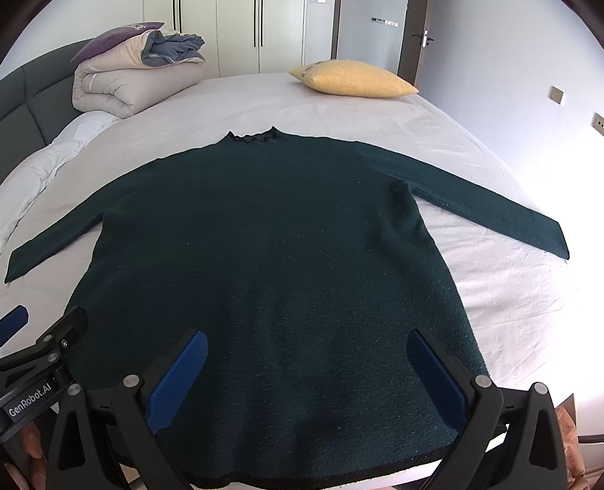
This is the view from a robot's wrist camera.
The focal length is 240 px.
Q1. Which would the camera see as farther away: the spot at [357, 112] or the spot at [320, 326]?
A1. the spot at [357, 112]

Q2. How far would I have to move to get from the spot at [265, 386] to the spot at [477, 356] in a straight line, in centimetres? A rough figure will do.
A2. about 19cm

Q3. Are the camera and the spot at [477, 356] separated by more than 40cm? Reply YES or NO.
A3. NO

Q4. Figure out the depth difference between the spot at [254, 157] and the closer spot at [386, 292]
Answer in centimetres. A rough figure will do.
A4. about 17cm

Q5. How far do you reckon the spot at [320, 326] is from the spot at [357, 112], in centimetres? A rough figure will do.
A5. about 62cm

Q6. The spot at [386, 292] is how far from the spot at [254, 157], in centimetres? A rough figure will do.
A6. about 29cm

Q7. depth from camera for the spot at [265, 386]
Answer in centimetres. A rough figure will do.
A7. about 16cm

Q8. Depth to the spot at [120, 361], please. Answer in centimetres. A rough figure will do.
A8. about 16cm

